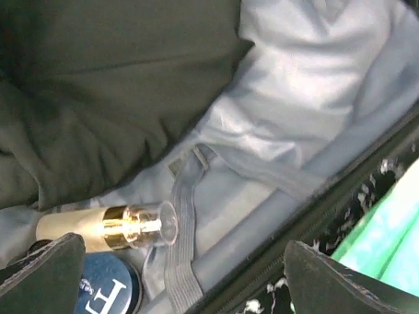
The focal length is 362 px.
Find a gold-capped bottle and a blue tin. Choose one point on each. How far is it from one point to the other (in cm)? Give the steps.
Gold-capped bottle: at (109, 227), depth ≈ 28.5 cm
Blue tin: at (101, 302), depth ≈ 28.9 cm
Offset across the image ≈ 6.1 cm
Depth offset = 28.9 - 28.5 = 0.4 cm
Total distance = √(offset across the image² + depth offset²) = √(6.1² + 0.4²) = 6.1 cm
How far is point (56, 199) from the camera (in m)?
0.288
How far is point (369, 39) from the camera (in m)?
0.308
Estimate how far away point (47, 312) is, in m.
0.113
